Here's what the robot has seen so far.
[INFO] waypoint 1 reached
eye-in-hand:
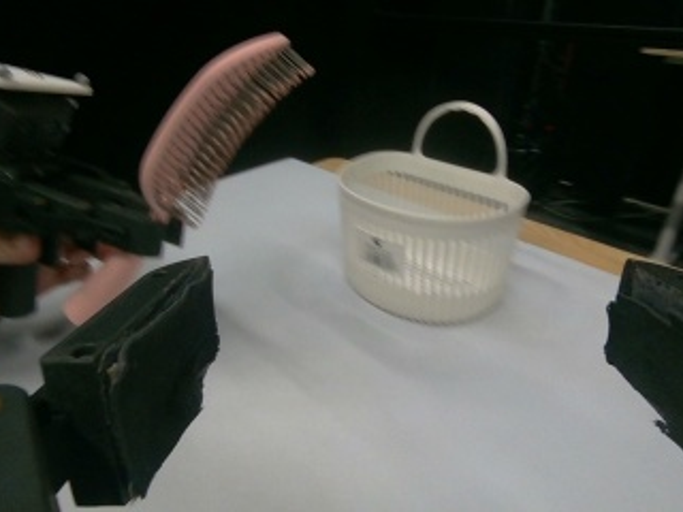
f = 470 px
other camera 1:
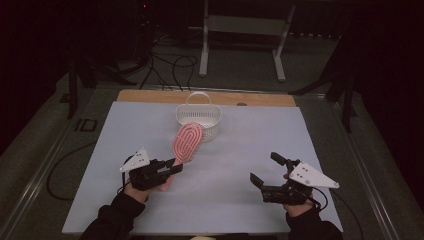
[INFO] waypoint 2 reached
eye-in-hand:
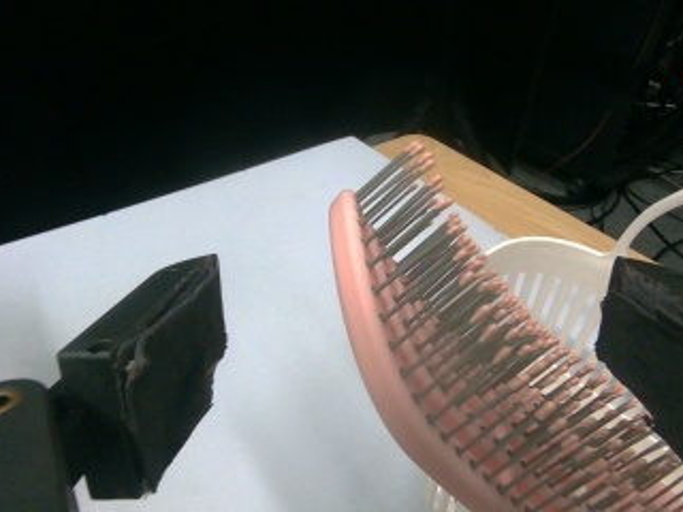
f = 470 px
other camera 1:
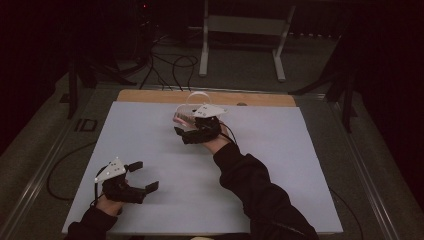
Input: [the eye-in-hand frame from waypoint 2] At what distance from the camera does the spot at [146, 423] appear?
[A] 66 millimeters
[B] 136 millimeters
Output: A
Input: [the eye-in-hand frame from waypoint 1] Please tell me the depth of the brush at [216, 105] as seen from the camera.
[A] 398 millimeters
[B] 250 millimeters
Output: B
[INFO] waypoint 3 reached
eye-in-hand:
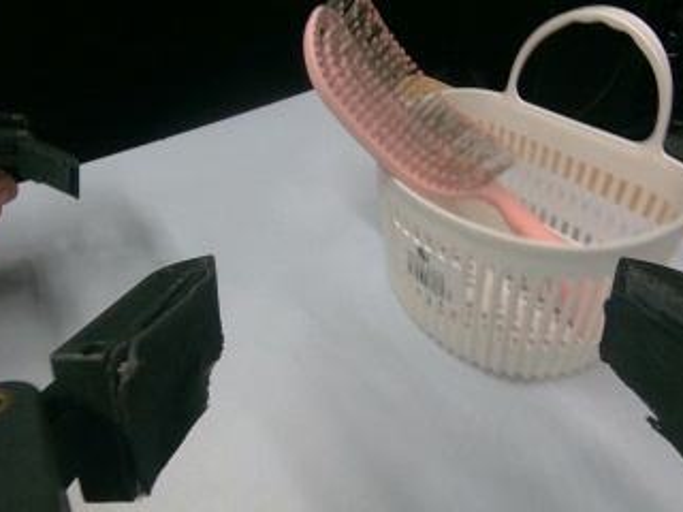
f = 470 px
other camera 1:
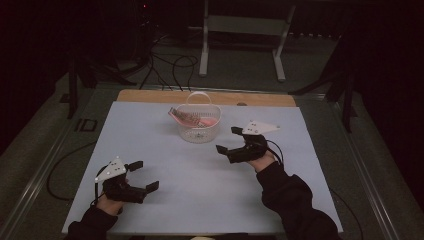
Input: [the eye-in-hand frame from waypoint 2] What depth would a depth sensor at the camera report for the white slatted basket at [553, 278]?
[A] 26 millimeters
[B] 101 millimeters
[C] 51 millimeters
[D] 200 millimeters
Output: D
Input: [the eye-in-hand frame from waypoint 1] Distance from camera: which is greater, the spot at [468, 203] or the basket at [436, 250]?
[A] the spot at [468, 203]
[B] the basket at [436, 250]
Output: A
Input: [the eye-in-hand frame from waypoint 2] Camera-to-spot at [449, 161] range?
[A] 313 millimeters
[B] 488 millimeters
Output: B
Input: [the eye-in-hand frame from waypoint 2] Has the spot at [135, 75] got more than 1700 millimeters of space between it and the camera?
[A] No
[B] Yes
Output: A
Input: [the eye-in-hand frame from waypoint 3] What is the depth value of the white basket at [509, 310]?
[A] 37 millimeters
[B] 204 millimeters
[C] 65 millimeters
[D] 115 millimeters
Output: B
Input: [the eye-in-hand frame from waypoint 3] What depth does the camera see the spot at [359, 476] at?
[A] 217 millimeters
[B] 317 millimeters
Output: A
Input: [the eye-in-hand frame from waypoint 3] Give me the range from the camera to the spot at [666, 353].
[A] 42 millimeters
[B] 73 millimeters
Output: B
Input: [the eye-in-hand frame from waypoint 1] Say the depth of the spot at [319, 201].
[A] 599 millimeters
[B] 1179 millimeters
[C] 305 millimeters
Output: A
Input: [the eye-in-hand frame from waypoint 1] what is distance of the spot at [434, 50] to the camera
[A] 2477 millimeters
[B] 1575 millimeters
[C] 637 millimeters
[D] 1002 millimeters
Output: B
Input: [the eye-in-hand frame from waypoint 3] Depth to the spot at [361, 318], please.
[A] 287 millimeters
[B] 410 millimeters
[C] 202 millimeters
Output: A
